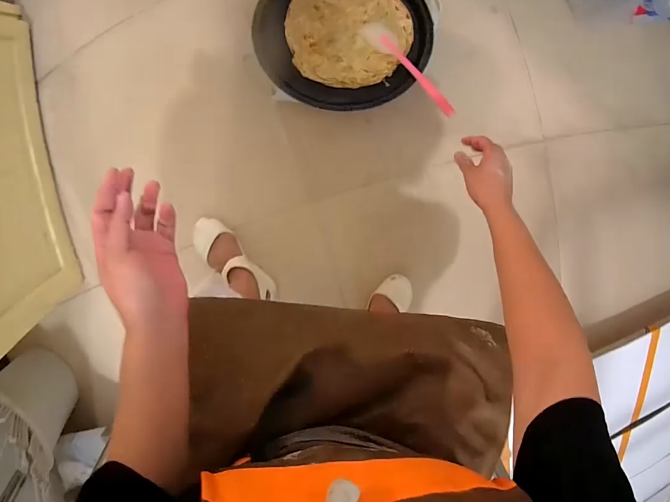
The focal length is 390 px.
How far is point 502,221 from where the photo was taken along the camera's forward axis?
0.429 metres

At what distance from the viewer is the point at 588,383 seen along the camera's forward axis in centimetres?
27.8

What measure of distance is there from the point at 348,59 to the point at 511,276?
1.779 feet

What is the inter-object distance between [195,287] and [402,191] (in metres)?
0.508

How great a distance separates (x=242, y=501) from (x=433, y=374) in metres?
0.335

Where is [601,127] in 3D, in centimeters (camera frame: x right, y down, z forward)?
(71.7, -36.4, 82.4)

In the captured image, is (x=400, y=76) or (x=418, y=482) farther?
(x=400, y=76)

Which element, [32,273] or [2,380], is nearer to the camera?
[32,273]

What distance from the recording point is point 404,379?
48.7 centimetres

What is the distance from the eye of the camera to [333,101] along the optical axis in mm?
729

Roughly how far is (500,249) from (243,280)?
1.877 ft

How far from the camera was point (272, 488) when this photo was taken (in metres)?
0.236

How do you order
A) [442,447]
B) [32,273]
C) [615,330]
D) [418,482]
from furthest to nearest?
[615,330] → [32,273] → [442,447] → [418,482]

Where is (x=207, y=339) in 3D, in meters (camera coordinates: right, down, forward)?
(-0.187, 0.127, 0.530)

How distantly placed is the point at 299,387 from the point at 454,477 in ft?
0.866

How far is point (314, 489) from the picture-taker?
234 mm

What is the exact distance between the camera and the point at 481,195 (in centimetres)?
45.8

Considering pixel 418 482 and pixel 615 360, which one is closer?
pixel 418 482

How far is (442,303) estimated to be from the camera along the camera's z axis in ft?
3.053

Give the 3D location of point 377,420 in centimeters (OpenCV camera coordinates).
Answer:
(5.6, 22.2, 46.8)

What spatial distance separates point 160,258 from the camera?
0.295 meters

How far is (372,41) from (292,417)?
703 millimetres

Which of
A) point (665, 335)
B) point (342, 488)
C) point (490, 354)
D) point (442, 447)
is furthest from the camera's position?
point (665, 335)
